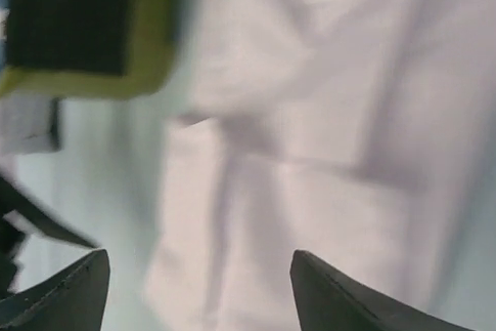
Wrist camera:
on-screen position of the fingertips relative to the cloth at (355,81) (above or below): below
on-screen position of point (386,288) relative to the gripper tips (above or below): below
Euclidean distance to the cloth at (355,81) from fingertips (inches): 7.3
